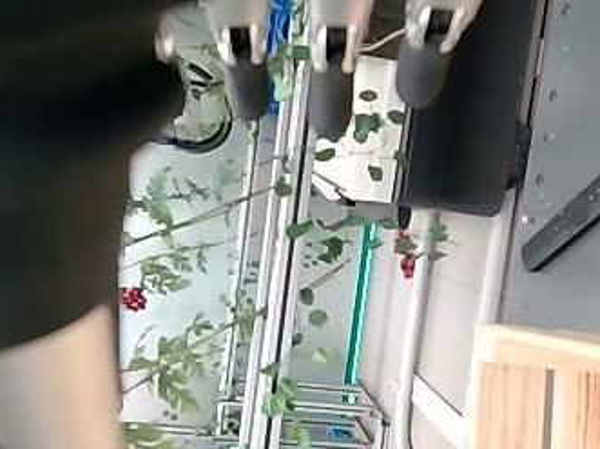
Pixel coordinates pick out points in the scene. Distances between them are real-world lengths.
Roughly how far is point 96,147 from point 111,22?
0.012 meters

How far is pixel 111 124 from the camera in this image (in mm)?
58

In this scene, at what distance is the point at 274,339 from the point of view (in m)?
0.862

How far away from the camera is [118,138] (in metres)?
0.059

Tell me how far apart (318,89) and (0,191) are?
14.4 centimetres

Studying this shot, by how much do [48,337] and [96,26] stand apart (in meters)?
0.035

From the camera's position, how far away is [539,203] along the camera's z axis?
2.089ft

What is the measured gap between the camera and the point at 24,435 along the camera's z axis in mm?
66

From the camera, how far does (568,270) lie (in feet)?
1.881

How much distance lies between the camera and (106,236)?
0.064 metres

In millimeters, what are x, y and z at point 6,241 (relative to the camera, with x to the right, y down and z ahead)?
(-30, 2, 57)

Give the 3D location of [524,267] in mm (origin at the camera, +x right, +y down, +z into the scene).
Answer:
(247, 48, 654)

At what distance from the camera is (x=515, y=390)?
1.434 feet

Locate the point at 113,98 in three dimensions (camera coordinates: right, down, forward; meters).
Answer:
(-0.019, -0.013, 0.058)

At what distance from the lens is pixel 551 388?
0.446 meters
